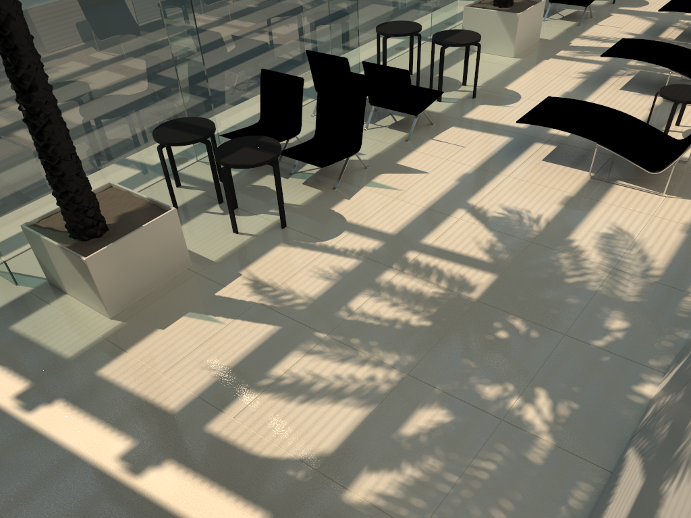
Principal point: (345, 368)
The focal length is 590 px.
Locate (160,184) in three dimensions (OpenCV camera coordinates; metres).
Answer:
(-2.26, -2.24, 7.16)

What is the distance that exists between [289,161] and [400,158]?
4.60ft

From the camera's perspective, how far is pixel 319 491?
3.93 metres

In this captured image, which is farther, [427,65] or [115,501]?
[427,65]

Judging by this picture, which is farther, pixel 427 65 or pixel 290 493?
pixel 427 65

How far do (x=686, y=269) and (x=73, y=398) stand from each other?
5.50m

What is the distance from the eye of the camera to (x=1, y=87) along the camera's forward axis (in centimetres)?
542

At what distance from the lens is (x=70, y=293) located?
18.3 ft

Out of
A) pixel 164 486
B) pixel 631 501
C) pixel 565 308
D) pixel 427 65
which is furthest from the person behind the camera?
pixel 427 65

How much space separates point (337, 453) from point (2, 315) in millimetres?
3569

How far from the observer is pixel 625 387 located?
446 cm

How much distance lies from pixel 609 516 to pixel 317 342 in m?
2.65

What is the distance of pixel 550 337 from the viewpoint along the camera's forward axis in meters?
4.89

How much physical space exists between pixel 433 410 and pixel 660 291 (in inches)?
99.6

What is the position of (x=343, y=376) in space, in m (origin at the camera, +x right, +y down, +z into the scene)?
(-0.01, 0.07, 4.68)

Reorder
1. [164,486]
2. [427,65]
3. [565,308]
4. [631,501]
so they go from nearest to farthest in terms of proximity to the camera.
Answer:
[631,501] → [164,486] → [565,308] → [427,65]

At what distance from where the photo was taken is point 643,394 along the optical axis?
440cm

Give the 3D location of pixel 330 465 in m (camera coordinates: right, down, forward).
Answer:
(-0.11, 0.67, 4.08)

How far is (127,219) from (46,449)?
2.23 m

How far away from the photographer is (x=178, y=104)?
23.0ft

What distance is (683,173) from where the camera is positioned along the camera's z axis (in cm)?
675

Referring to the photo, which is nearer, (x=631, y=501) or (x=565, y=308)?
(x=631, y=501)

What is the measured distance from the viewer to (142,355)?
498cm
